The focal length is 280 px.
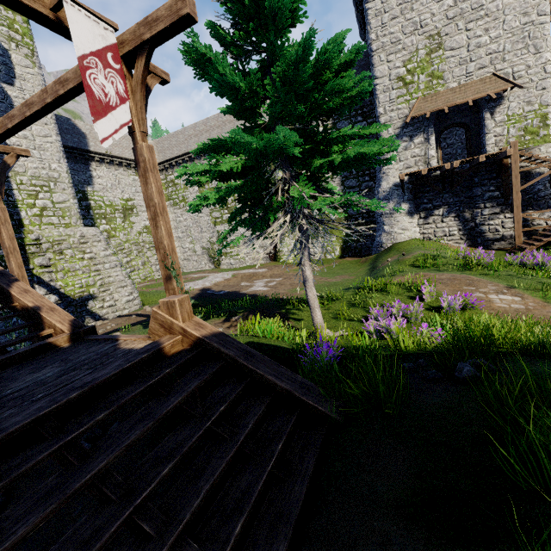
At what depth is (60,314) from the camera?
5.71 meters

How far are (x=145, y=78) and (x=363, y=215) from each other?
22398mm

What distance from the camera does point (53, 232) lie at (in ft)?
49.9

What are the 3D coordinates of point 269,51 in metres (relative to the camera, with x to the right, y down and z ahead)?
(-0.13, -5.34, 6.56)

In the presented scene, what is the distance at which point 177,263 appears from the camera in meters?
5.91

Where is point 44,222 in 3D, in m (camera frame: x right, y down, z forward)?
(-12.68, -2.90, 15.11)

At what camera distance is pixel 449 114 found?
63.6ft

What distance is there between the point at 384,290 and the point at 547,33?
1997cm

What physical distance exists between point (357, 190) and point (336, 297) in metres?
17.1

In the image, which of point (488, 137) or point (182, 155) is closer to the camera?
point (488, 137)

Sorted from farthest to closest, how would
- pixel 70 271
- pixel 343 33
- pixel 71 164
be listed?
pixel 71 164 > pixel 70 271 > pixel 343 33

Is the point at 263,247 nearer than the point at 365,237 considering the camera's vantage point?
No

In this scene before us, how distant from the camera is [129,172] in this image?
98.0 feet

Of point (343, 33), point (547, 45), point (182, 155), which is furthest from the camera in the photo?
point (182, 155)

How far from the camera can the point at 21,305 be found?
580 centimetres

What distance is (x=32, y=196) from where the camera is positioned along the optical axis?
14719 mm

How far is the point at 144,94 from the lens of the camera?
5.37m

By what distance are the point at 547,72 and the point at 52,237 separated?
30205 millimetres

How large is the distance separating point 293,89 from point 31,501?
6993 mm

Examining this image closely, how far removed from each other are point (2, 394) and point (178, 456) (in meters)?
2.55

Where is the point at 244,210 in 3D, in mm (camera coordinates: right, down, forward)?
(-964, -2050, 8688)

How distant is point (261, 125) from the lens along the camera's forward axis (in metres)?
7.44

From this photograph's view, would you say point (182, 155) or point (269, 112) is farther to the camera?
point (182, 155)
